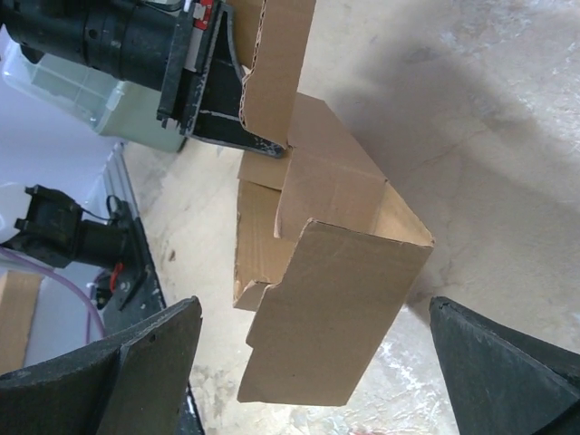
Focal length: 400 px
How far off is the paper box near (336, 242) from the hand's fingertips? Answer in cm. Just the number.
2.2
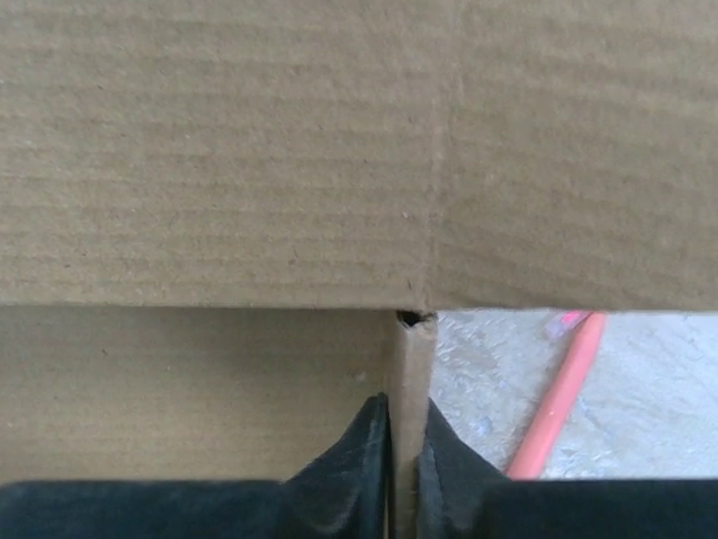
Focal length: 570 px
How far off is the cardboard near (649, 197) from the hand's fingertips? Answer in cm. Just the number.
8.5
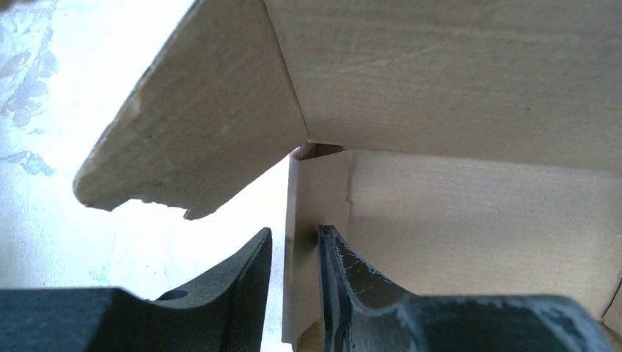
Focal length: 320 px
How far off is the paper box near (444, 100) from the hand's fingertips? Answer in cm. Just the number.
8.9
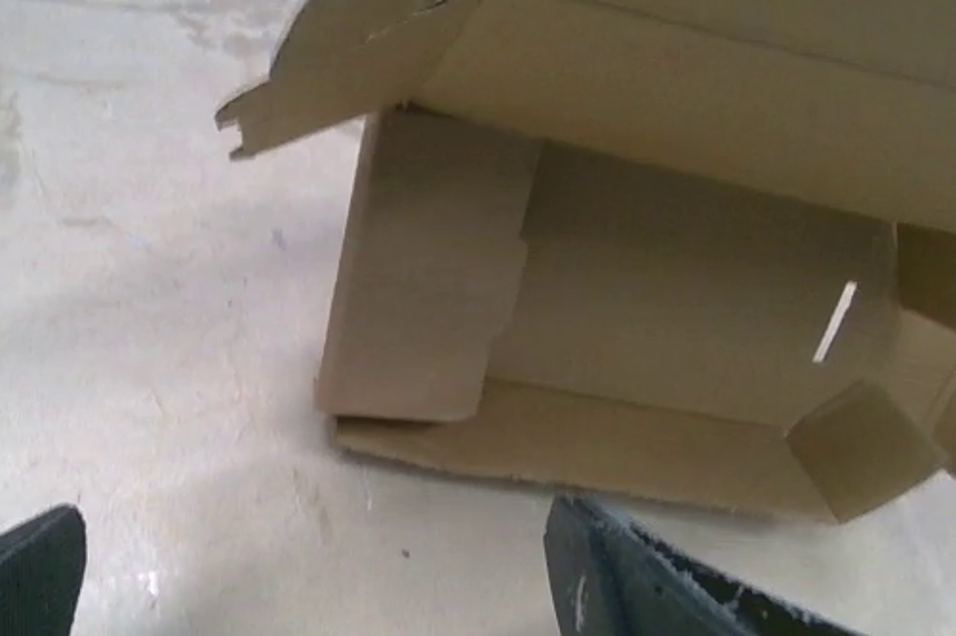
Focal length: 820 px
How far off is the cardboard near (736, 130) from the hand's fingertips? Answer in cm. Just the number.
11.8
